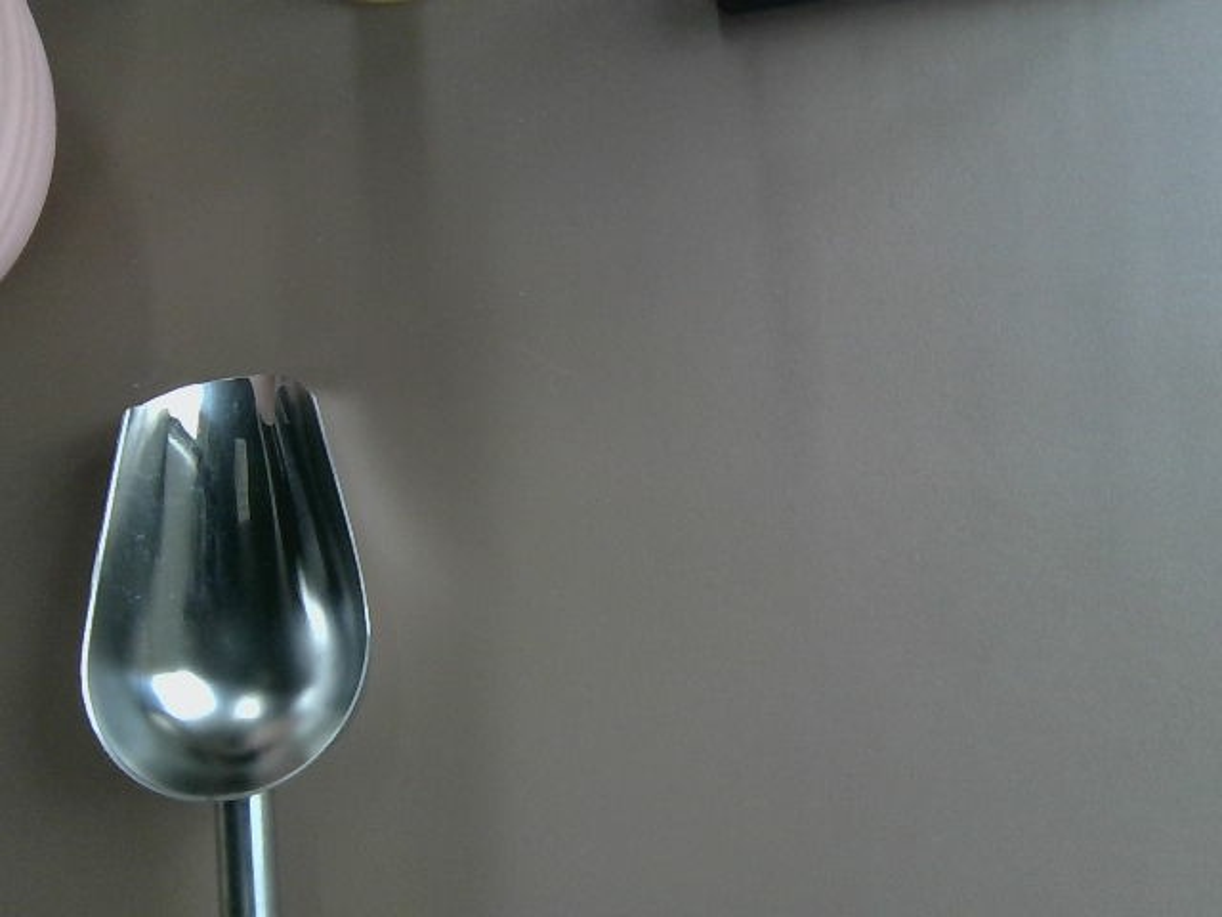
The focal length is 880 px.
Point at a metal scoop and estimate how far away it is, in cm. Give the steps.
Pixel: (226, 593)
Endpoints: (84, 626), (368, 664)
Size in pixels = √((368 - 84)² + (664 - 626)²) = 287 px
Physical size ≈ 9.8 cm
Depth = focal length · physical size / size in pixels = 880 · 9.8 / 287 = 30.0 cm
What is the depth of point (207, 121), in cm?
33.9
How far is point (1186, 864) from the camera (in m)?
0.337
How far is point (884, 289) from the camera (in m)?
0.339
